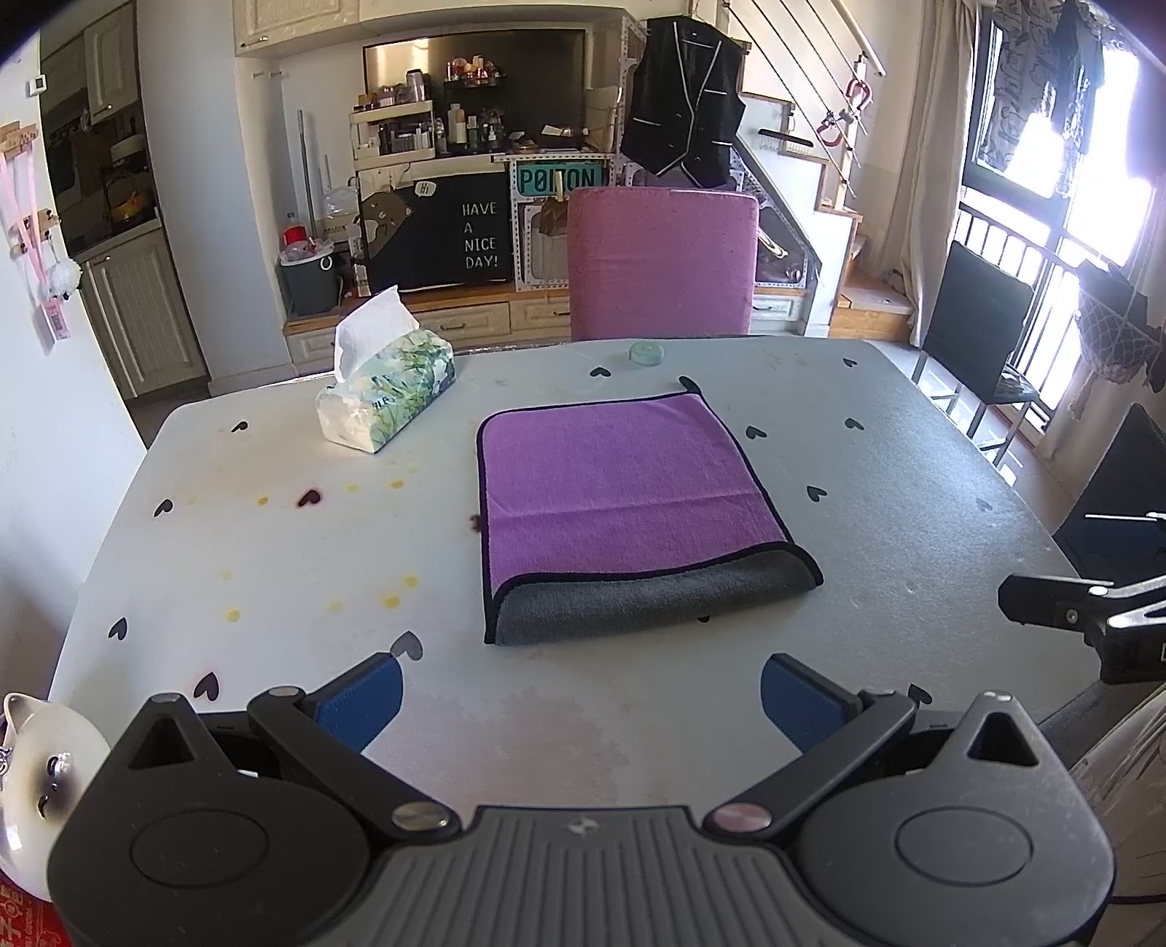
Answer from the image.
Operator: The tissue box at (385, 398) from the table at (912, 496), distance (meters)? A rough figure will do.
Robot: Estimated: 0.62m.
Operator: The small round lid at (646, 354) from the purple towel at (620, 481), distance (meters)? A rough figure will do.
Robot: Estimated: 0.27m.
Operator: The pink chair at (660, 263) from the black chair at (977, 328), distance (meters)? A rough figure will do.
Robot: Estimated: 1.19m.
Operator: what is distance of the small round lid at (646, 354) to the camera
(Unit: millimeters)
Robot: About 736mm.
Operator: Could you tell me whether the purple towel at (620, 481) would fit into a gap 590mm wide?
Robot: Yes
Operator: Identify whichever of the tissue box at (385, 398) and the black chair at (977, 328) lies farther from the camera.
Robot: The more distant is the black chair.
